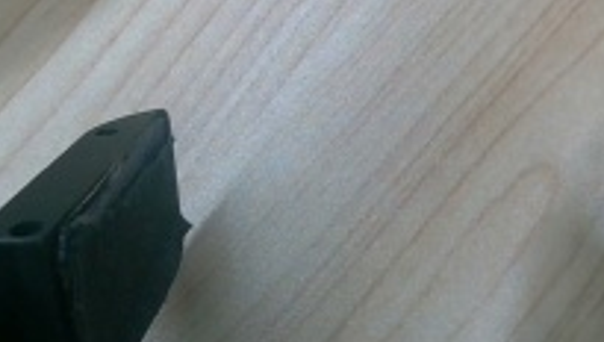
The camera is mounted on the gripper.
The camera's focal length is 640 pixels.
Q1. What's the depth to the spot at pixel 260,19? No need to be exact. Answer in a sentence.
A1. It's roughly 13 centimeters from the lens.

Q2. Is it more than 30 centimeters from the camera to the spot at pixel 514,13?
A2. No.

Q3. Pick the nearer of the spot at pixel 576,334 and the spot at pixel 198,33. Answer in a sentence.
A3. That would be the spot at pixel 576,334.

